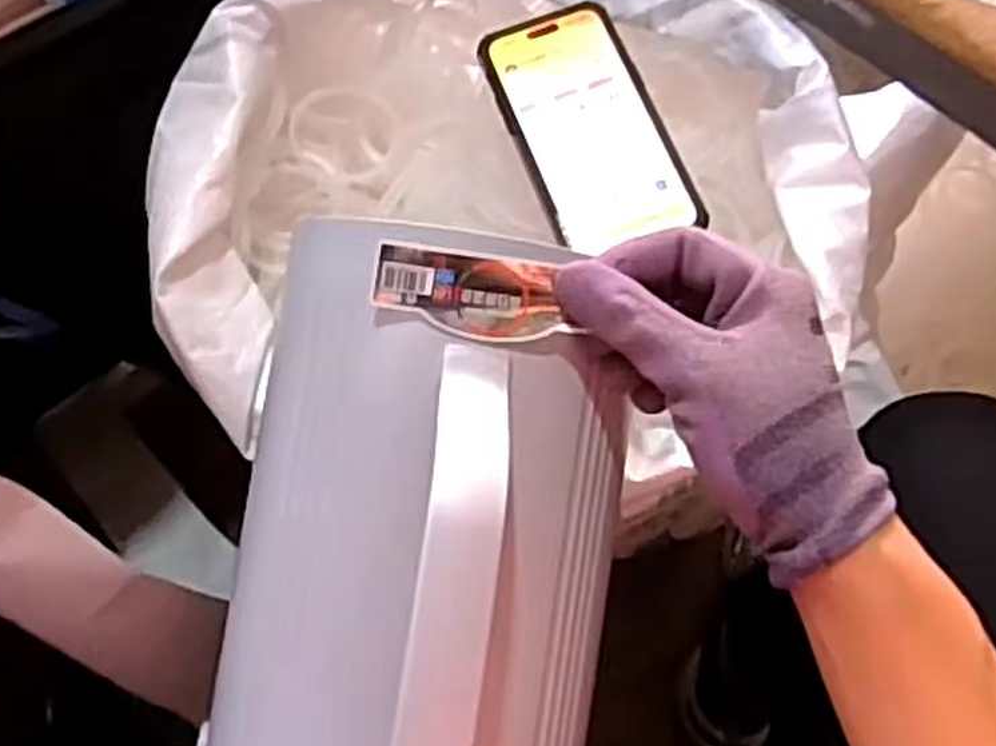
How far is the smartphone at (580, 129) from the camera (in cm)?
57.0
